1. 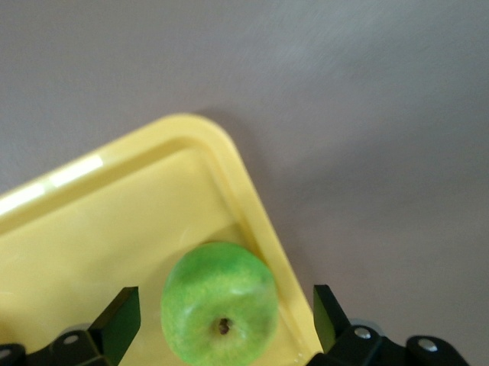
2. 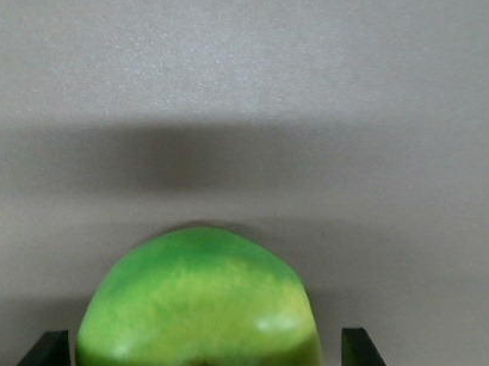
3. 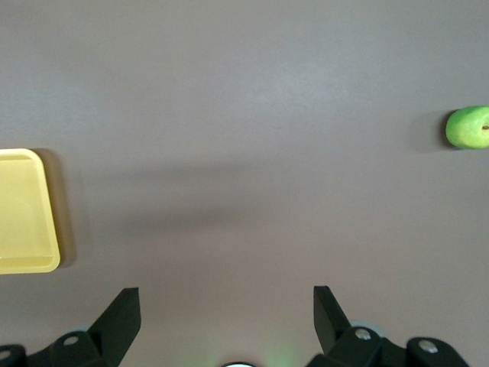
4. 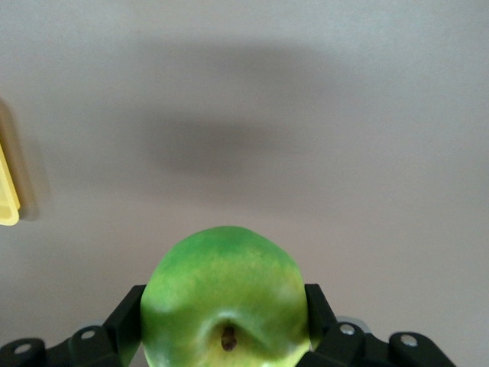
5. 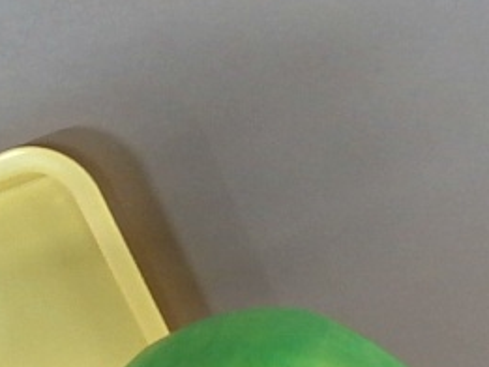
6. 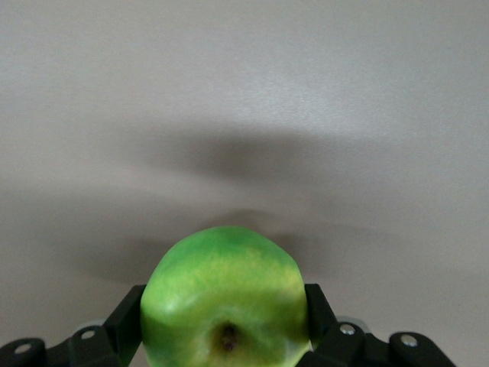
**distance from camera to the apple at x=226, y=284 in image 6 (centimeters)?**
12.0 cm

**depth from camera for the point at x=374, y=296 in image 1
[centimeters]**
25.3 cm

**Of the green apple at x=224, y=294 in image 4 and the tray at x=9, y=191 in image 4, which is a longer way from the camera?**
The tray

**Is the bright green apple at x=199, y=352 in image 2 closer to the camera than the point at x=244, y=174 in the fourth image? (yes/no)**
Yes

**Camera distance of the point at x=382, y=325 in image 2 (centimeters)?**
20.7 cm

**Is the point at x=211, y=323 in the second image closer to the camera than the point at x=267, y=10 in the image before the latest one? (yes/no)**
Yes

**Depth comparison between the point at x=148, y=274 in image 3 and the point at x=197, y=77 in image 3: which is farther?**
The point at x=148, y=274 in image 3

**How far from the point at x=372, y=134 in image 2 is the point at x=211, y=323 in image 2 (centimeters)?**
10.6 cm

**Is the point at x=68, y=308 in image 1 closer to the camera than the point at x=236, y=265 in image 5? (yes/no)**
Yes

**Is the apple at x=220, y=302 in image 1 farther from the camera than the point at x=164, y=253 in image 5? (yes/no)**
No

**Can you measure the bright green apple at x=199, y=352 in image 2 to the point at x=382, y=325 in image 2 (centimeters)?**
10.4 cm

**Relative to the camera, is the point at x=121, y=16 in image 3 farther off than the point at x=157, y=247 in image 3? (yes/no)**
No

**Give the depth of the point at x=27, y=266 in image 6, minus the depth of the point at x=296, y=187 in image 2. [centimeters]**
5.3 cm

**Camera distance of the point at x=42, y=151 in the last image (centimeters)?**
22.7 cm

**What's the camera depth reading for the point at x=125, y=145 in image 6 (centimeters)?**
22.1 cm

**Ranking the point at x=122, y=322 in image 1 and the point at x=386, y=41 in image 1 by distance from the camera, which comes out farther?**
The point at x=386, y=41 in image 1

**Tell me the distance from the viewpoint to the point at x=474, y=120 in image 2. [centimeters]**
19.6 cm

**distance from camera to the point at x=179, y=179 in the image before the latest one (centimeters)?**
41.1 cm

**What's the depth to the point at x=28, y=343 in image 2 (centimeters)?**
19.7 cm

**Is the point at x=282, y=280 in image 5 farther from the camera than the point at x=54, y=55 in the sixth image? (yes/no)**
Yes

